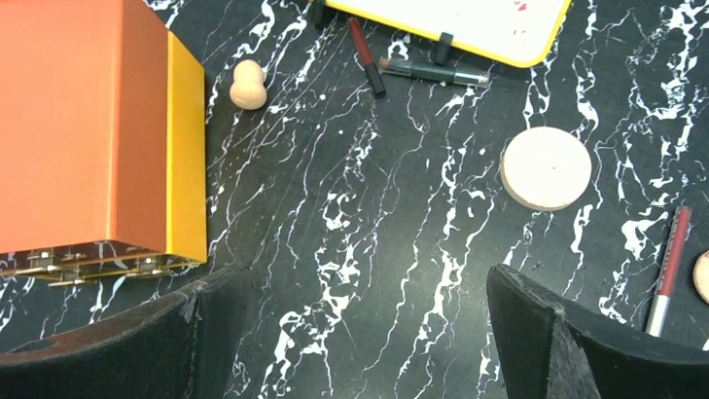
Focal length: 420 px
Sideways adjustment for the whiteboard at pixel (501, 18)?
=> 12 centimeters right
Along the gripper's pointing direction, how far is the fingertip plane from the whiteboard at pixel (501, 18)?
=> 34 centimeters
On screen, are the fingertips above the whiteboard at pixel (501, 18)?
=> no
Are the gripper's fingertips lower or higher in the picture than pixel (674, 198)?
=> lower
